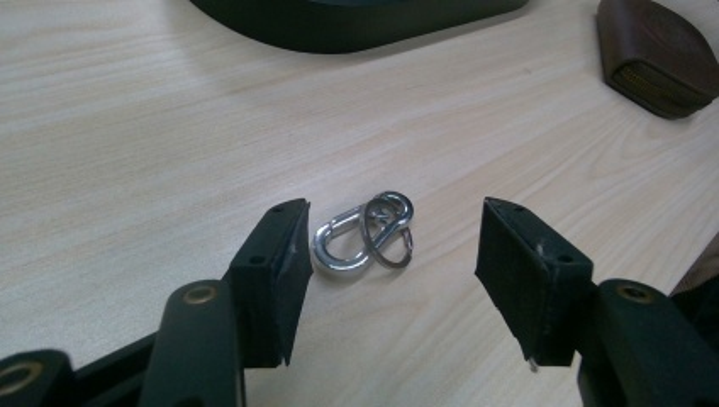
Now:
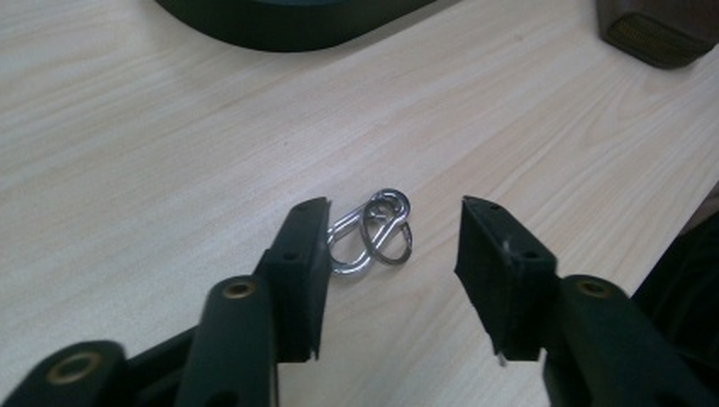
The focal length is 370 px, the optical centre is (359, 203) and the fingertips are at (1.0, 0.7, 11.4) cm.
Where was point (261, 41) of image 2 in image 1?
[276, 35]
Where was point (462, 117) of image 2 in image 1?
[469, 135]
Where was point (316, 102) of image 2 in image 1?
[325, 101]
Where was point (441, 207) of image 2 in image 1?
[445, 218]
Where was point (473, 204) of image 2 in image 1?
[497, 205]
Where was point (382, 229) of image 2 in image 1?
[382, 230]
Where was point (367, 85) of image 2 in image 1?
[377, 92]
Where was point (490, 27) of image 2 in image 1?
[501, 58]
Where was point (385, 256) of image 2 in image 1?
[385, 258]
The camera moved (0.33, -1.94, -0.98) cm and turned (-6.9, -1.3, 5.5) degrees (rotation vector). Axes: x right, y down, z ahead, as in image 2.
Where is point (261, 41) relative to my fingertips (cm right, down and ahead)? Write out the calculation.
Same point in image 1: (276, 35)
Lens distortion: small
With the camera's turn undone = (276, 35) rotated by (6.9, 1.3, -5.5) degrees = (261, -12)
Parallax in y = -12 − 41 = -53 px
Pixels from centre = -12 − 203 = -215 px
Depth = (focal length × move down − pixels from centre × move ahead) ÷ parallax = (370 × (-1.94) − (-215) × (-0.98)) ÷ (-53) = (-717.8 − 210.7) ÷ (-53) = -928.5 ÷ (-53) = 17.5 cm
Right of the camera = (x − centre x) × depth ÷ focal length = (261 − 359) × 17.5 ÷ 370 = -4.6 cm
Down from the camera = (y − centre y) × depth ÷ focal length = (41 − 203) × 17.5 ÷ 370 = -7.7 cm
Offset = (right, down, depth) − fingertips = (-4.6, -7.7, 17.5) − (1.0, 0.7, 11.4) = (-5.6, -8.4, 6.1) cm
If I closed now, would that point be between the fingertips? no
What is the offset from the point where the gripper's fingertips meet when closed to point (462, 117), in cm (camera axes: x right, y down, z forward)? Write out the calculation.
Same point in image 1: (469, 135)
Lens distortion: small
With the camera's turn undone = (469, 135) rotated by (6.9, 1.3, -5.5) degrees = (472, 76)
Parallax in y = 76 − 117 = -41 px
Pixels from centre = 76 − 203 = -127 px
Depth = (focal length × move down − pixels from centre × move ahead) ÷ parallax = (370 × (-1.94) − (-127) × (-0.98)) ÷ (-41) = (-717.8 − 124.46) ÷ (-41) = -842.26 ÷ (-41) = 20.5 cm
Right of the camera = (x − centre x) × depth ÷ focal length = (462 − 359) × 20.5 ÷ 370 = 5.7 cm
Down from the camera = (y − centre y) × depth ÷ focal length = (117 − 203) × 20.5 ÷ 370 = -4.8 cm
Offset = (right, down, depth) − fingertips = (5.7, -4.8, 20.5) − (1.0, 0.7, 11.4) = (4.7, -5.5, 9.1) cm
If I closed now, would that point be between the fingertips? no
